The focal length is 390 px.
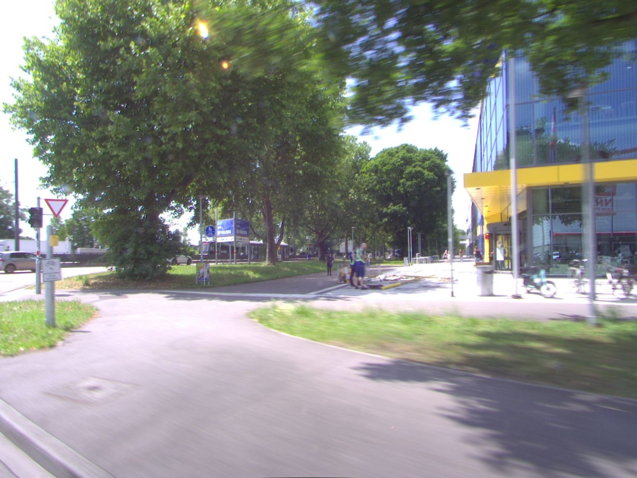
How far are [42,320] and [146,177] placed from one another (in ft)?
33.9

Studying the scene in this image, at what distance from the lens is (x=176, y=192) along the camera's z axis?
69.1 ft

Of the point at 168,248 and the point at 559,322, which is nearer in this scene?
the point at 559,322

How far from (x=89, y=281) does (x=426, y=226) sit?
170 ft

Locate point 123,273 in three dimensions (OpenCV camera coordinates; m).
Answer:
(-9.46, 1.62, 18.63)

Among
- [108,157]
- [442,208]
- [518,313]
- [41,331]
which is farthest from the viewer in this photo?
[442,208]

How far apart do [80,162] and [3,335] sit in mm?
14302

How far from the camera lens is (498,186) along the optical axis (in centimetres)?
1948

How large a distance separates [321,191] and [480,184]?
14.7 m

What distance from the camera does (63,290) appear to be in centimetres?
1553

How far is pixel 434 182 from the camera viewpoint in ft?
181

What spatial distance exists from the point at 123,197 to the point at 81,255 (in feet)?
77.0

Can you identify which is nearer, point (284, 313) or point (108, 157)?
point (284, 313)

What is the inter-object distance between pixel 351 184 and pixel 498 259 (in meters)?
37.7

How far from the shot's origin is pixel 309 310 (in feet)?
29.3

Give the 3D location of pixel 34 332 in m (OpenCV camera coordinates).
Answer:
(-4.82, 1.52, 6.45)

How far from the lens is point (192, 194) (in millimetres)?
25702

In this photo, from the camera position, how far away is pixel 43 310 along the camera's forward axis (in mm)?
9702

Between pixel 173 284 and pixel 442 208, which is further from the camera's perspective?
pixel 442 208

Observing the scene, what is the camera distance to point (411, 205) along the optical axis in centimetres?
5536

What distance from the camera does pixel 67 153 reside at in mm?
17201

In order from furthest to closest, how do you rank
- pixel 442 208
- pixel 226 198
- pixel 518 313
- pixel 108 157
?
1. pixel 442 208
2. pixel 226 198
3. pixel 108 157
4. pixel 518 313

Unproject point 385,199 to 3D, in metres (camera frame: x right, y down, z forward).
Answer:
(9.94, -5.55, 58.34)
